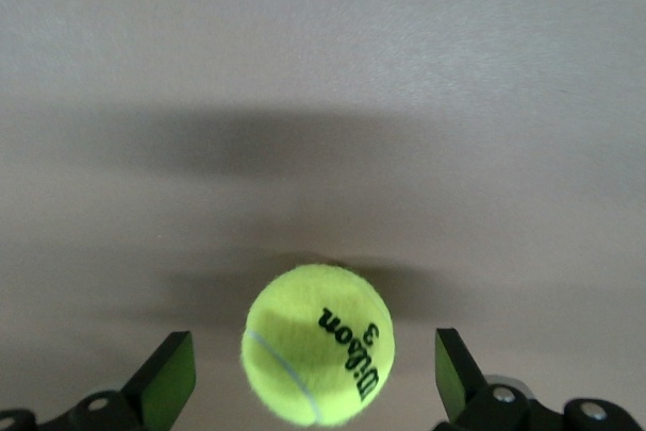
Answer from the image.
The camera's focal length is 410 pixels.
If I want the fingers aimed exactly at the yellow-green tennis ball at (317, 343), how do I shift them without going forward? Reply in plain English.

Lining up the fingers on the yellow-green tennis ball at (317, 343) means moving them 0.1 centimetres to the right and 0.3 centimetres up.

